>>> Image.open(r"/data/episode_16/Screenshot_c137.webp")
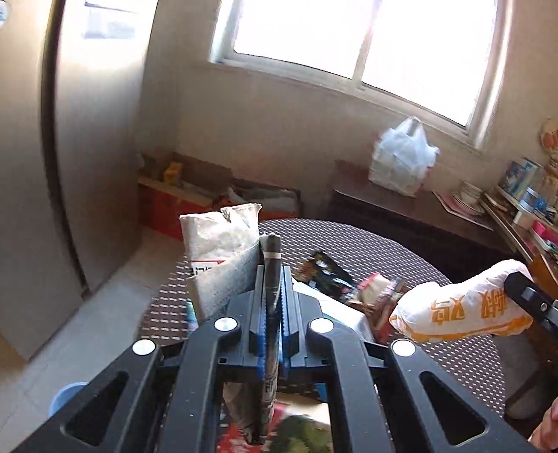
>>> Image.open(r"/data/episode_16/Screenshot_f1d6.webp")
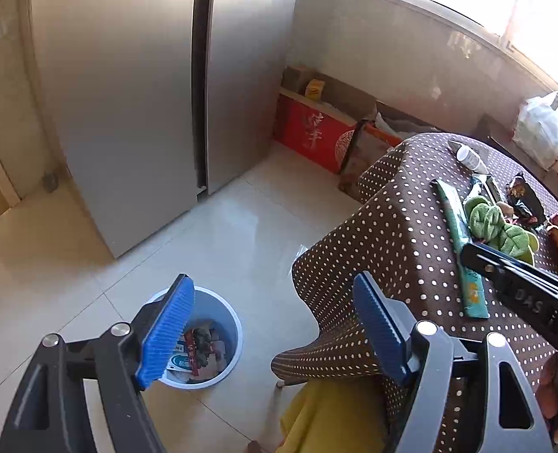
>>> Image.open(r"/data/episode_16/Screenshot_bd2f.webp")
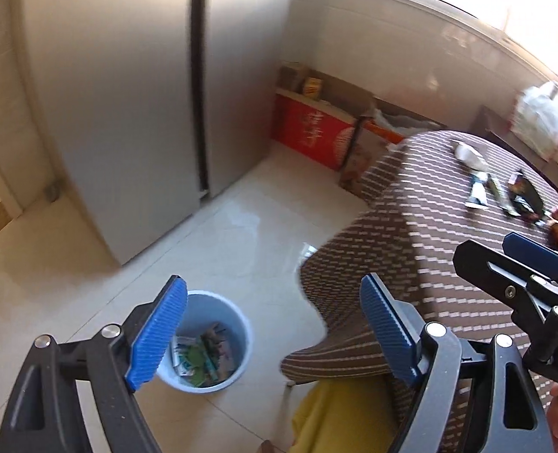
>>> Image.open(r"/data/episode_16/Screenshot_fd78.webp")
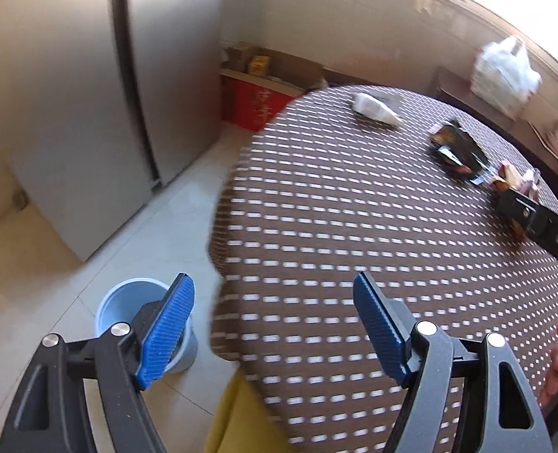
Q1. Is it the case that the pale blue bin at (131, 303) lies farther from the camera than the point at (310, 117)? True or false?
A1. True

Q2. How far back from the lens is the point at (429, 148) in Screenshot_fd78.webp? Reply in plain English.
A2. Somewhere near 29.7 centimeters.

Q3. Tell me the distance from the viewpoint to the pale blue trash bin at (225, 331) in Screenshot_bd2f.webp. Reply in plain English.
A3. Estimated at 69.4 centimeters.

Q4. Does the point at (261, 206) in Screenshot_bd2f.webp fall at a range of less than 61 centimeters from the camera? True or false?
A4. False

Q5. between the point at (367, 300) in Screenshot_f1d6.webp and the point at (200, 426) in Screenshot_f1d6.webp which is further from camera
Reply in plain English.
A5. The point at (200, 426) in Screenshot_f1d6.webp is more distant.

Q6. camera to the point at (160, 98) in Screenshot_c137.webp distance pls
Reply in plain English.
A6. It's roughly 123.5 centimeters from the lens.

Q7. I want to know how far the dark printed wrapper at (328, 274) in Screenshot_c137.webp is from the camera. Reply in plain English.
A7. I'd say 39.0 centimeters.

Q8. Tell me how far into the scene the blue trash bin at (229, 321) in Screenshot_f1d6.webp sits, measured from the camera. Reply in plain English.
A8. About 59.8 centimeters.

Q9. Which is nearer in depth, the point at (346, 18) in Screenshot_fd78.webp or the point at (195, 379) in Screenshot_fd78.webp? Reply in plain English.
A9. Pretty sure it's the point at (195, 379) in Screenshot_fd78.webp.

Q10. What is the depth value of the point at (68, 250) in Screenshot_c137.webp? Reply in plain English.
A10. 75.0 centimeters, roughly.

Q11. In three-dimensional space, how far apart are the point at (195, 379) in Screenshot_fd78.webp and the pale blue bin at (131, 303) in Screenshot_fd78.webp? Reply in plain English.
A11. approx 30.6 centimeters

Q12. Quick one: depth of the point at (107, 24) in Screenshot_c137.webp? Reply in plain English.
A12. I'd say 51.8 centimeters.

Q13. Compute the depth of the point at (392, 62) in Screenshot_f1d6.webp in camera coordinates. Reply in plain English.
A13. Somewhere near 100.1 centimeters.

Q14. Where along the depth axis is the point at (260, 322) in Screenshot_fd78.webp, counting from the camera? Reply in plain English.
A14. That's 15.8 centimeters.

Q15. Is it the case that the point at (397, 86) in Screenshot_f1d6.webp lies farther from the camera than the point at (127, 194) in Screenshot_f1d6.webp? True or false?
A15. True

